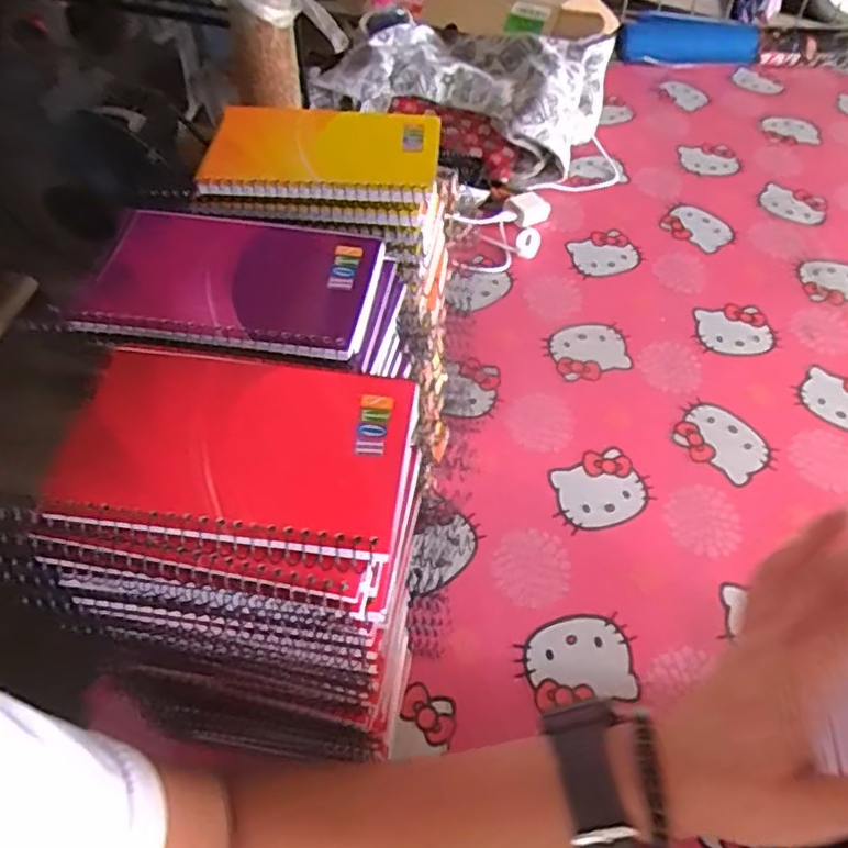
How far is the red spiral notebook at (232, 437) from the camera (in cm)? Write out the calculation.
Edges: (77, 419), (408, 468)
Actual size ≈ 13.2 cm
Apparent size = √((408 - 77)² + (468 - 419)²) = 335 px
Focal length ≈ 690 px
Distance from the camera = focal length × actual size / apparent size = 690 × 13.2 / 335 = 27.2 cm
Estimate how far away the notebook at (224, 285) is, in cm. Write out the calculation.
Edges: (78, 293), (367, 327)
Actual size ≈ 14.2 cm
Apparent size = √((367 - 78)² + (327 - 293)²) = 291 px
Distance from the camera = focal length × actual size / apparent size = 690 × 14.2 / 291 = 33.7 cm
